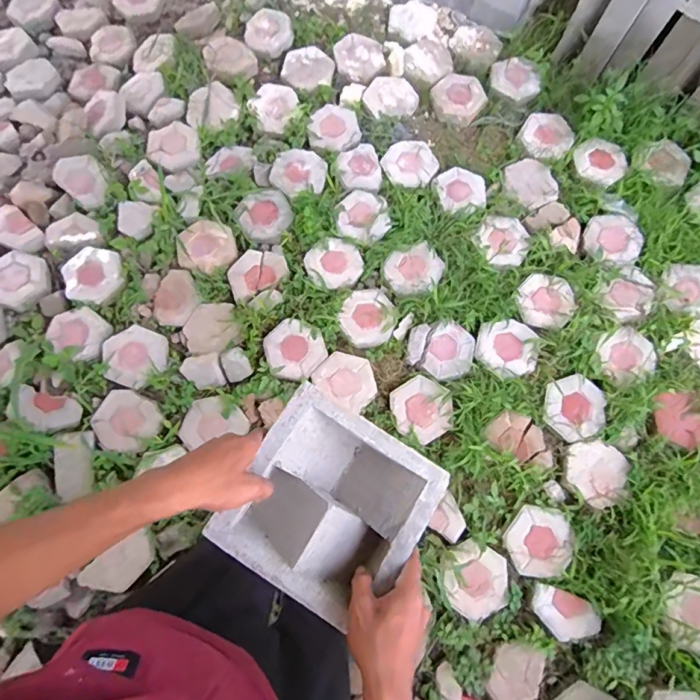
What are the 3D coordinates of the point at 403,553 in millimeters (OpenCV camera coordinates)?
(58, 218, 488)

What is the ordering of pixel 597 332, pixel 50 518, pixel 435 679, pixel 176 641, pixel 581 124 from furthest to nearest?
pixel 581 124 → pixel 597 332 → pixel 435 679 → pixel 176 641 → pixel 50 518

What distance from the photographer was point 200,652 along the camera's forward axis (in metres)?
0.464

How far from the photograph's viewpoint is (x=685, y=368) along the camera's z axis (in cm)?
142.6

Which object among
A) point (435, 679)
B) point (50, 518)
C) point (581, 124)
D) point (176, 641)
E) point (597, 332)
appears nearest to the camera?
point (50, 518)

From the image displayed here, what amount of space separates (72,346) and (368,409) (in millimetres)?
996

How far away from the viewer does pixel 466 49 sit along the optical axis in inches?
72.28

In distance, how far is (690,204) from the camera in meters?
1.551

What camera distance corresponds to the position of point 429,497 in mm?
500

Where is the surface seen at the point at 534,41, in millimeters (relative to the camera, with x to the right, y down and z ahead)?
(725, -1211, 1785)

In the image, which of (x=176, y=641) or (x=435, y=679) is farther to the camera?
(x=435, y=679)

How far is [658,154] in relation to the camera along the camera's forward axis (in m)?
1.654

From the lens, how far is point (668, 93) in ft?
5.225

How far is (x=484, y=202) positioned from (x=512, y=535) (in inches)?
44.26

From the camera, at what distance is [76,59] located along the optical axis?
76.22 inches

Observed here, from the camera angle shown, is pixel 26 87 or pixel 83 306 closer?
pixel 83 306

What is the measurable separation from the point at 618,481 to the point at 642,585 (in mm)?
284

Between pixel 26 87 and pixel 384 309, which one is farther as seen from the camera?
pixel 26 87

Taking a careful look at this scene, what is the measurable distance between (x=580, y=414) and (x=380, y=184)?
1.051 meters

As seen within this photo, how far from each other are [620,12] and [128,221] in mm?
1858

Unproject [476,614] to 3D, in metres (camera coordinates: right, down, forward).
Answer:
(0.359, 0.748, 1.287)

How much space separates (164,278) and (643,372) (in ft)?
5.270

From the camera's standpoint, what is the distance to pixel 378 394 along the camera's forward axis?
4.876ft
